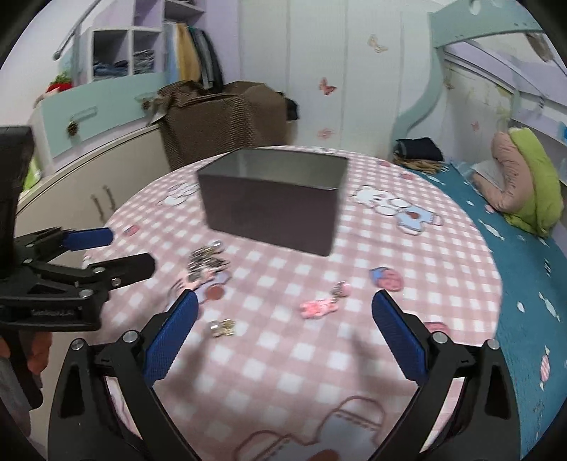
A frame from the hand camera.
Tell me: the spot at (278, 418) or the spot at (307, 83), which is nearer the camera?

The spot at (278, 418).

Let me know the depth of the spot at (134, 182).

76.4 centimeters.

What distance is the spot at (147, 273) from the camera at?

12.9 centimeters.

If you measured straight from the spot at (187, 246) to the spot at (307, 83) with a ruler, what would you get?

148.6 centimeters.

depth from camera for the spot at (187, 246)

21.5 centimeters.

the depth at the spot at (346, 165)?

20.9 centimeters.

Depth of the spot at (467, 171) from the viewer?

111.1 centimeters.

